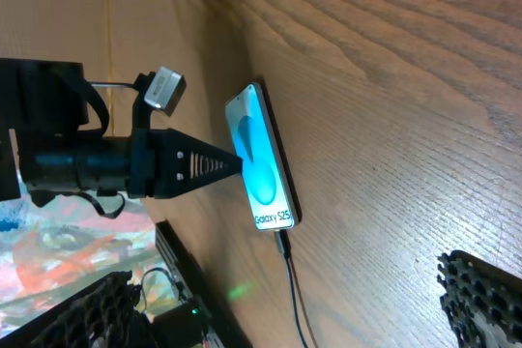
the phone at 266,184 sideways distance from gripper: 1.1 centimetres left
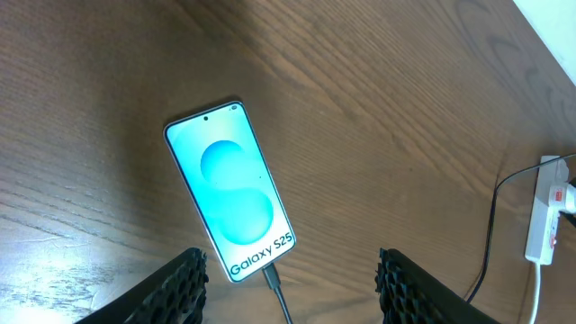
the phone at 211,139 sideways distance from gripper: 6.4 centimetres left
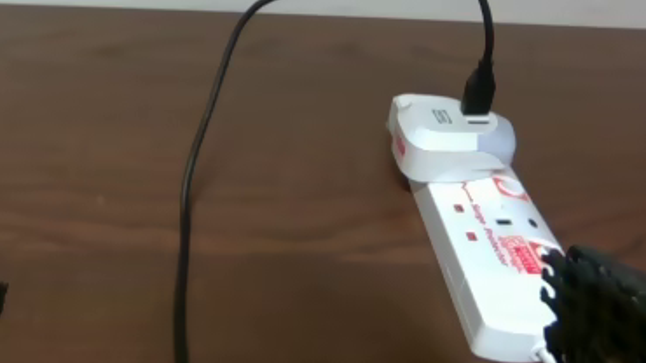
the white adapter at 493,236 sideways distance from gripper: 12.8 centimetres right
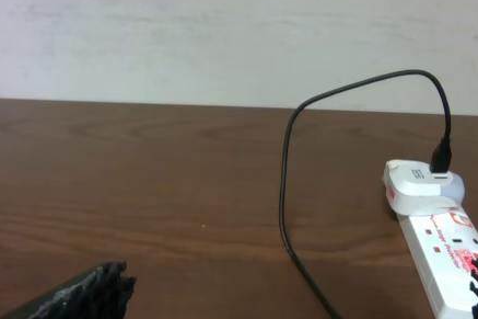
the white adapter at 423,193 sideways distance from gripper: 12.2 centimetres right
